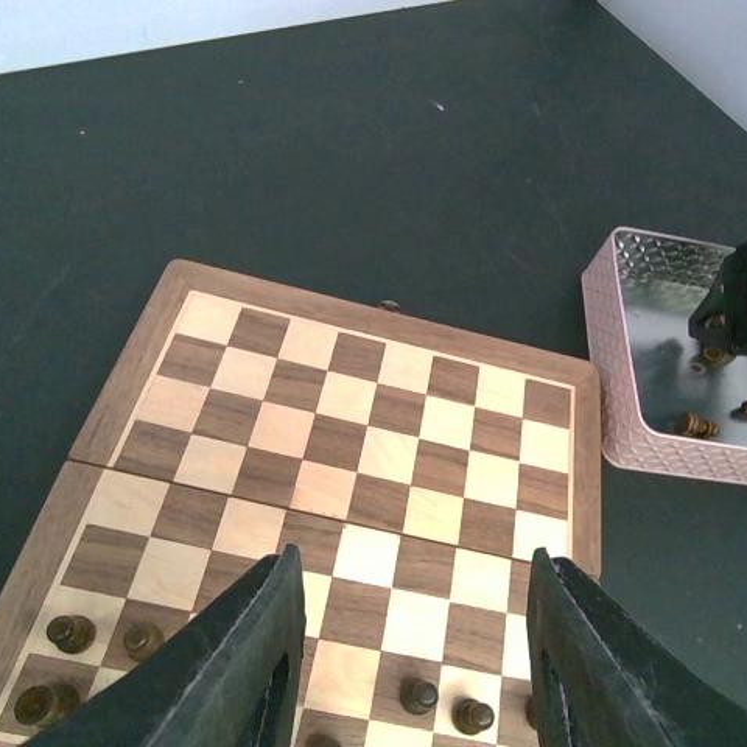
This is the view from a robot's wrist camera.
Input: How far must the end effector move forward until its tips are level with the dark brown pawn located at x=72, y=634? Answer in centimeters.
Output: Approximately 11.3 centimeters.
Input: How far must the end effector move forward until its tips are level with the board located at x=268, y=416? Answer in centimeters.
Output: Approximately 22.6 centimeters.
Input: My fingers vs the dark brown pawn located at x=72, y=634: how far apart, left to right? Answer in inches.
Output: From here, 5.9 inches left.
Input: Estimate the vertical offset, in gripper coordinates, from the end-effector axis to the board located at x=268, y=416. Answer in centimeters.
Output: Move the gripper 9.6 centimeters down.
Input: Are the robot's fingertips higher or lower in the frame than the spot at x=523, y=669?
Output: In the frame, the robot's fingertips appear higher than the spot at x=523, y=669.
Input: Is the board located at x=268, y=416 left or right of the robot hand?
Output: I'm going with left.
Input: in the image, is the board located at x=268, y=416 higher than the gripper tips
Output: Yes.
